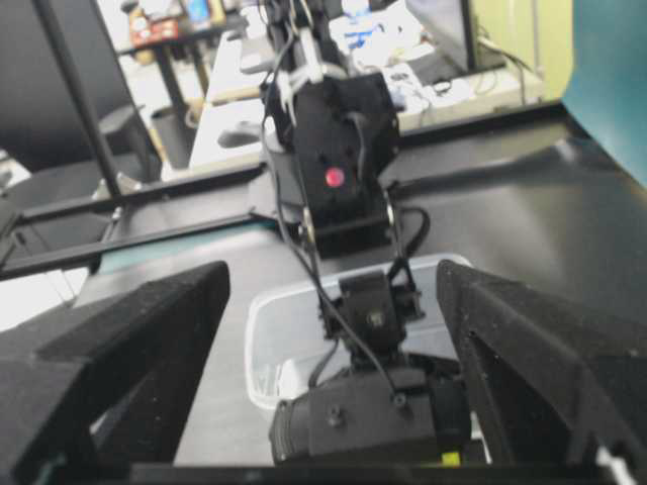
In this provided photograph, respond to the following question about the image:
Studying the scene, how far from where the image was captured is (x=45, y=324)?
102 millimetres

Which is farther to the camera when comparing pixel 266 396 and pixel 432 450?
pixel 266 396

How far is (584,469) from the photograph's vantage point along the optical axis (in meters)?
0.083

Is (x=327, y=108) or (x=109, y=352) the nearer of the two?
(x=109, y=352)

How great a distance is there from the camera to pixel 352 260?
658 mm

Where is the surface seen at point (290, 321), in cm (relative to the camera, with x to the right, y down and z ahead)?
(-2.4, 5.9, 55.7)

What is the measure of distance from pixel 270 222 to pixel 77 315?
2.235 ft

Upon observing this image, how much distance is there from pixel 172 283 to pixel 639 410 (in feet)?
0.280

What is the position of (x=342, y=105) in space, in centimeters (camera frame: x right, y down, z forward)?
(1.6, -10.4, 46.5)

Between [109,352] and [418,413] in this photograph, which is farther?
[418,413]

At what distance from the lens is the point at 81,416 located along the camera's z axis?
0.085 m

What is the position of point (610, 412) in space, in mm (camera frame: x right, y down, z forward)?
(34, 19, 78)

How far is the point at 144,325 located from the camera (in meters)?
0.105

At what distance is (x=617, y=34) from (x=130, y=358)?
0.737 metres

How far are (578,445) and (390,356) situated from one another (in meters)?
0.279

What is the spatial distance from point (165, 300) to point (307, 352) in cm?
44.1

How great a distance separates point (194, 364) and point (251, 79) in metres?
1.396

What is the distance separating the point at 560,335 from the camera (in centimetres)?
9.5

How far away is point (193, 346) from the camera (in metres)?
0.135

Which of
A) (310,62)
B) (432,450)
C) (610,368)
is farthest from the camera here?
(310,62)

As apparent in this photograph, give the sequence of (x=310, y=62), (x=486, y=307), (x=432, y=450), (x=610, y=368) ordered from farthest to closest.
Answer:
1. (x=310, y=62)
2. (x=432, y=450)
3. (x=486, y=307)
4. (x=610, y=368)

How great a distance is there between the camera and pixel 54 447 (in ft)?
0.261

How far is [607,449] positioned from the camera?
78mm
